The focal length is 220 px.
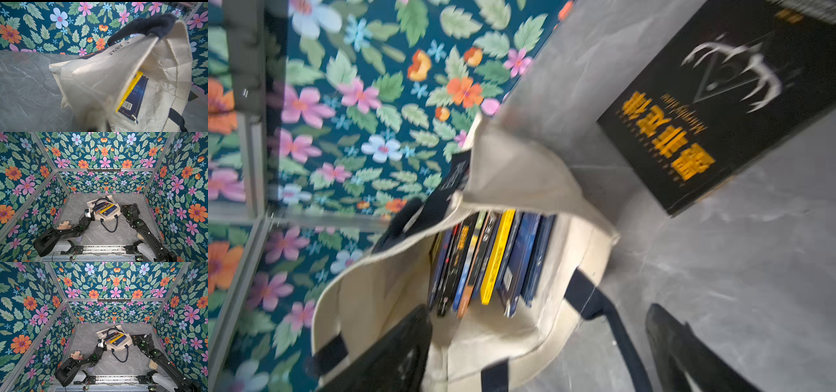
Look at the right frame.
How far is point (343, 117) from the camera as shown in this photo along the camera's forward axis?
0.477m

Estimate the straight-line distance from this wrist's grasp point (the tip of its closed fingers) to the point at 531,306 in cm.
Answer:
23.7

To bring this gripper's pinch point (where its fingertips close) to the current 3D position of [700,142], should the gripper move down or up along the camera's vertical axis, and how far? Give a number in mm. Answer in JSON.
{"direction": "up", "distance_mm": 95}

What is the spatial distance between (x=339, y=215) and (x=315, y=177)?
186 mm

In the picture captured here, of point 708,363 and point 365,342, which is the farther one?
point 365,342

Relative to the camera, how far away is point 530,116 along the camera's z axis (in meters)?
0.439

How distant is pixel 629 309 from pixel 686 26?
300 mm

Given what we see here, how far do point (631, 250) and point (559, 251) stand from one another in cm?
8.4

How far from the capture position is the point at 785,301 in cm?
16.9

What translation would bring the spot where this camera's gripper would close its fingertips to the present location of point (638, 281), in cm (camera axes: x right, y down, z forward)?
(12.1, 4.5, 15.2)

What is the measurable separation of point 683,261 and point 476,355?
10.81 inches

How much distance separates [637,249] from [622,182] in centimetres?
7.7

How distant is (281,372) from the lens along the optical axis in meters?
0.541

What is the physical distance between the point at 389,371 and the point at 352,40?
0.498 metres

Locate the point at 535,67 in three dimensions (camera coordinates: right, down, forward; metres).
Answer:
(0.009, -0.239, 0.453)

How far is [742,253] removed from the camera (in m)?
0.191

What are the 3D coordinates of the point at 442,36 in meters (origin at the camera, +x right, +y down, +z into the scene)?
(-0.165, -0.267, 0.406)

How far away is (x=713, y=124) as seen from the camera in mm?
208

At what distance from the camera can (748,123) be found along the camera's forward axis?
0.625 ft

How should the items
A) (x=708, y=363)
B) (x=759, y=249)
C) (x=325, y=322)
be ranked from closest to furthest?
1. (x=708, y=363)
2. (x=759, y=249)
3. (x=325, y=322)

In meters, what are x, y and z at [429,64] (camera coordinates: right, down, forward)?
(-0.201, -0.237, 0.439)

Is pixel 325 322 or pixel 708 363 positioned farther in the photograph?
pixel 325 322

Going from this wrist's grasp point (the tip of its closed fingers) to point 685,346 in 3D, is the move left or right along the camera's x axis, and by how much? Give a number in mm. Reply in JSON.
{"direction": "right", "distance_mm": 50}

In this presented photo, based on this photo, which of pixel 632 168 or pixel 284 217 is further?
pixel 284 217

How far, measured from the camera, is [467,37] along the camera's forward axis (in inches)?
16.38

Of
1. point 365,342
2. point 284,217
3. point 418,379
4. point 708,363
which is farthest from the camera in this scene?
point 284,217

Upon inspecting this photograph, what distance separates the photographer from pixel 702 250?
21.1 centimetres
